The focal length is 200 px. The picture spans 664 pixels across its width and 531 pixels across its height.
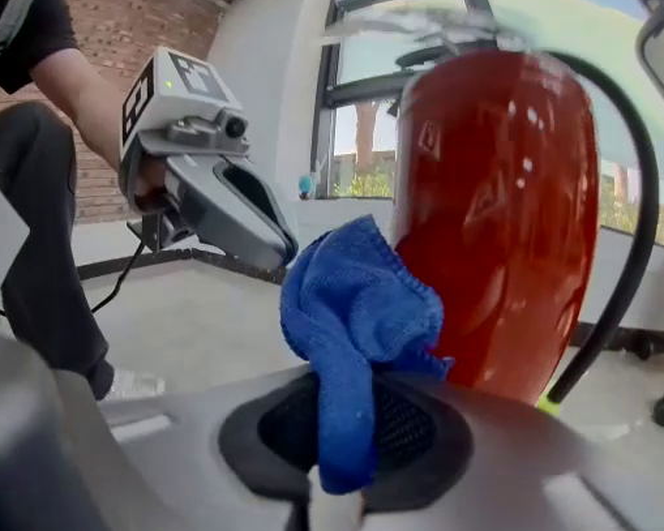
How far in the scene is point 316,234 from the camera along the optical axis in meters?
0.769

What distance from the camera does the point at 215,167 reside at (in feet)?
0.416

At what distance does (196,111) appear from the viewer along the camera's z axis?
11.0cm

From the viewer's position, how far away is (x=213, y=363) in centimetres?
40.4

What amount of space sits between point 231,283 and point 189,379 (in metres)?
0.636

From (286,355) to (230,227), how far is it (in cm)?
42.0

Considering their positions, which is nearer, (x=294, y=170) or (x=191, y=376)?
(x=191, y=376)

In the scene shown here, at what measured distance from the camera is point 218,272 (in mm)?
1116

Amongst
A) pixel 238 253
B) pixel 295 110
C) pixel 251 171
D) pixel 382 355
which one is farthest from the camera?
pixel 295 110

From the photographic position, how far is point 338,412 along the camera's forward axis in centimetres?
6.8

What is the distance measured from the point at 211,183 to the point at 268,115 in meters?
1.008

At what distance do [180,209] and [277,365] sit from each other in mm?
398

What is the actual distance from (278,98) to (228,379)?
3.635ft

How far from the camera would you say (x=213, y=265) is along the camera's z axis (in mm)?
1253

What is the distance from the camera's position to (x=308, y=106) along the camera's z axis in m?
0.917

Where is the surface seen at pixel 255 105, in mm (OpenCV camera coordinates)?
(-428, -849, 858)

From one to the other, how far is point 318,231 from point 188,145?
651 millimetres

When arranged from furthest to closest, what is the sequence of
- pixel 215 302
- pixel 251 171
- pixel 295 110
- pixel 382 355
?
1. pixel 295 110
2. pixel 215 302
3. pixel 251 171
4. pixel 382 355

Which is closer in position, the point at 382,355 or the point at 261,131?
the point at 382,355

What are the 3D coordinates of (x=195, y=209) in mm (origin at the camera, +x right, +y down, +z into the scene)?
(-87, -35, 110)

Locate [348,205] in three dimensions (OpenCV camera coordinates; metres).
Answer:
(0.058, -0.213, 0.677)

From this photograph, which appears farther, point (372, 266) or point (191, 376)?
point (191, 376)

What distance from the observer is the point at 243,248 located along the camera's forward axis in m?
0.119
